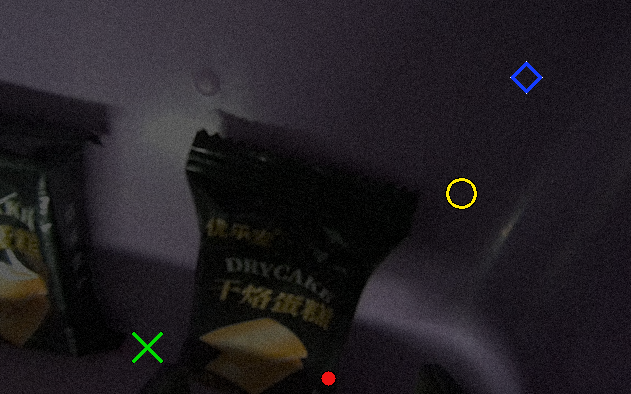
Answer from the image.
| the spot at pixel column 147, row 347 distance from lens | 0.143 m |
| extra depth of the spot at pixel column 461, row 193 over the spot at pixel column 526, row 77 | 0.021 m |
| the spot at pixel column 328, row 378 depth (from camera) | 0.133 m |
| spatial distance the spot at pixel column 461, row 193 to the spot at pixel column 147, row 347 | 0.128 m |
